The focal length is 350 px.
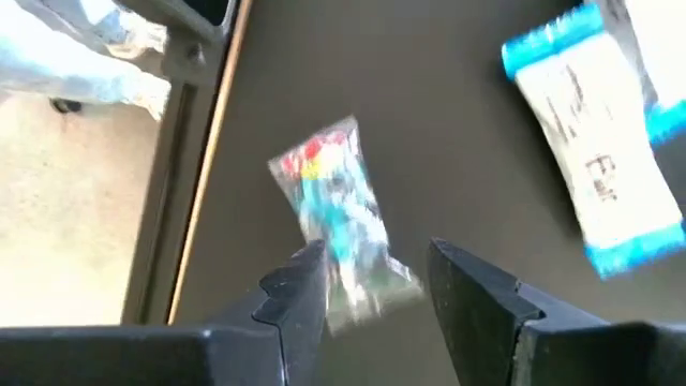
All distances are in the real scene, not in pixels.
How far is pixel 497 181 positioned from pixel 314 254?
86mm

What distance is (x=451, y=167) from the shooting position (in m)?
0.14

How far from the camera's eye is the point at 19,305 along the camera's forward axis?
0.96m

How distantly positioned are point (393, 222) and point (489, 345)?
0.254 feet

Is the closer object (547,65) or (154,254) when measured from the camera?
(547,65)

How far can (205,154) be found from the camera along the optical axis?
14.7cm

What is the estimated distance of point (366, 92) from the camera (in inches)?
5.52

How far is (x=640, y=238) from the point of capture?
0.13 meters

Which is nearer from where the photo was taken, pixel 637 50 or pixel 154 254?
pixel 637 50

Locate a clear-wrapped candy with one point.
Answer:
(334,216)

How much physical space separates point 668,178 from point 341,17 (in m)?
0.14

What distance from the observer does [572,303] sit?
0.463 feet

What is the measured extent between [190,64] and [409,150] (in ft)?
0.31

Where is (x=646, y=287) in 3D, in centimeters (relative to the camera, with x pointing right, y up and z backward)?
(12.0, -3.8, -13.9)

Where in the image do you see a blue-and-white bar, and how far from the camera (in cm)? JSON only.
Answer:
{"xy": [595, 161], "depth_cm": 12.6}

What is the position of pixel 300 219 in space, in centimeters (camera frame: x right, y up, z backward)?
(-1.9, -1.0, -13.5)

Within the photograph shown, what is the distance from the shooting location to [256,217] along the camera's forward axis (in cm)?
14.7

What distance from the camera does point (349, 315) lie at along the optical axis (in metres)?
0.14
